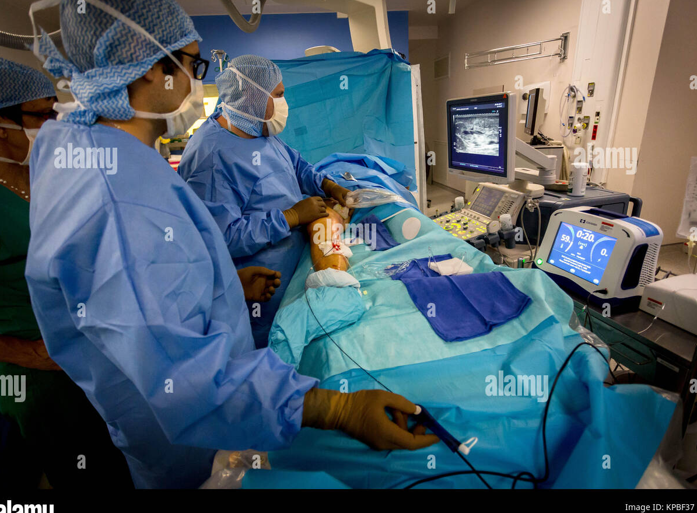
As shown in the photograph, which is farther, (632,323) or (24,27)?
(24,27)

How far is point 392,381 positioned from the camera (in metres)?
0.93

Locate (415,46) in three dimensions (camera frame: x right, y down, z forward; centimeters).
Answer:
(137, -429, 732)

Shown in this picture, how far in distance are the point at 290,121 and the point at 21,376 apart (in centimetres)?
233

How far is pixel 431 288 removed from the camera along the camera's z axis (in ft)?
4.08

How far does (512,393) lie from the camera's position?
33.6 inches

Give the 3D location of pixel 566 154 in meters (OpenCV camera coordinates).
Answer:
(1.59, -0.75, 2.61)

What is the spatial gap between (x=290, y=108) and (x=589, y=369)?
264cm

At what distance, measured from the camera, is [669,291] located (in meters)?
1.01

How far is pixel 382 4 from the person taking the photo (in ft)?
7.31

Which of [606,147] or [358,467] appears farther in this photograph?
[606,147]

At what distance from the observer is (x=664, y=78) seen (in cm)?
317

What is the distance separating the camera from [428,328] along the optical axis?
3.56ft

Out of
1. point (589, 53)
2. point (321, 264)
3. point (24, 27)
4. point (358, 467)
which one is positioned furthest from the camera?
point (589, 53)

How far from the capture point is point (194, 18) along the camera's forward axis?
457 centimetres

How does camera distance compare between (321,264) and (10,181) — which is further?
(321,264)

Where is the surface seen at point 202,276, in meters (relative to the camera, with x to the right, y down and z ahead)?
(-0.30, 0.04, 0.73)

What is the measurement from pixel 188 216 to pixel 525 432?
2.85 ft

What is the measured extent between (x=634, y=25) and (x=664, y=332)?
11.8ft

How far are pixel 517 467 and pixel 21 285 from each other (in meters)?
1.33

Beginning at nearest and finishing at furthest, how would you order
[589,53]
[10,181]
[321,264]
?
[10,181] < [321,264] < [589,53]

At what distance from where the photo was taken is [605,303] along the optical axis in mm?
1135

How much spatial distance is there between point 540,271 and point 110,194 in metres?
1.20
